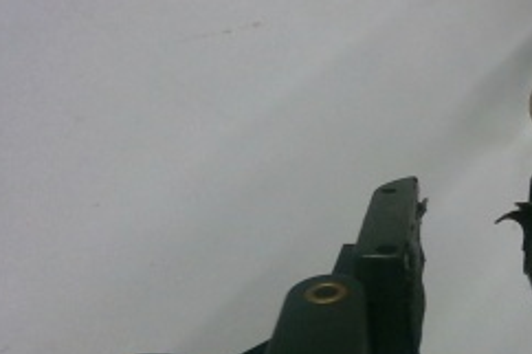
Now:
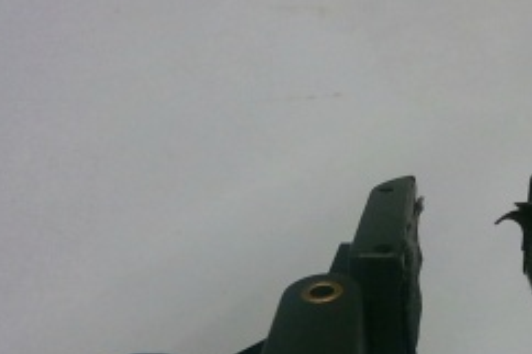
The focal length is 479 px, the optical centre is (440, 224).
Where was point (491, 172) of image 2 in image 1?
[435, 96]
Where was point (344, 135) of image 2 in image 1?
[266, 72]
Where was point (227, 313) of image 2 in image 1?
[157, 286]
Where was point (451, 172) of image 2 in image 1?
[389, 101]
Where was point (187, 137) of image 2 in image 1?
[93, 97]
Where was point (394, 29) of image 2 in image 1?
out of view
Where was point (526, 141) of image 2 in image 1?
[476, 53]
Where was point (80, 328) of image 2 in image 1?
[8, 318]
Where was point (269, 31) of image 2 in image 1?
out of view
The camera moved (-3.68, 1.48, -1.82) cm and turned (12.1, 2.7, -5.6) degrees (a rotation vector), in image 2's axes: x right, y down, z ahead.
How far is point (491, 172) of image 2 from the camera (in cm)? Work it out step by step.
Same point in image 1: (435, 96)
Lens distortion: small
Without the rotation = (435, 96) rotated by (-12.1, -2.7, 5.6) degrees = (420, 199)
Disparity in x = 420 - 491 = -71 px
Pixels from centre = 420 - 440 = -20 px
Depth = (focal length × move right - pixels from centre × move ahead) / disparity = (479 × (-3.68) - (-20) × (-1.82)) / (-71) = (-1762.72 - 36.4) / (-71) = -1799.12 / (-71) = 25.3 cm
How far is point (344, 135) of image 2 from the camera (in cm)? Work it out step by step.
Same point in image 1: (266, 72)
Lens distortion: small
Without the rotation = (266, 72) rotated by (-12.1, -2.7, 5.6) degrees = (259, 159)
Disparity in x = 259 - 344 = -85 px
Pixels from centre = 259 - 440 = -181 px
Depth = (focal length × move right - pixels from centre × move ahead) / disparity = (479 × (-3.68) - (-181) × (-1.82)) / (-85) = (-1762.72 - 329.42) / (-85) = -2092.14 / (-85) = 24.6 cm
